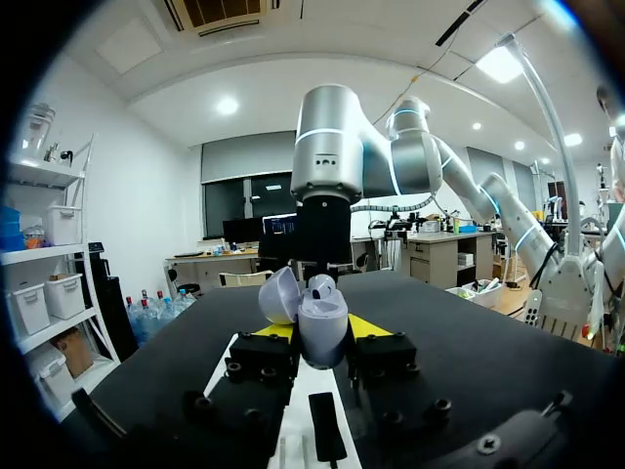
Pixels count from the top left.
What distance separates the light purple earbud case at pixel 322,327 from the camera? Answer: It's about 9.3 centimetres away.
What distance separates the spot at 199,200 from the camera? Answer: It's about 271.3 centimetres away.
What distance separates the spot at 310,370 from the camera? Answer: It's about 22.3 centimetres away.
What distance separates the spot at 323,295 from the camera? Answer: It's about 10.4 centimetres away.
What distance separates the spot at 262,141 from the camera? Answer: It's about 278.1 centimetres away.
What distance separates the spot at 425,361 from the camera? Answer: It's about 21.4 centimetres away.
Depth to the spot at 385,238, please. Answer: About 231.9 centimetres from the camera.
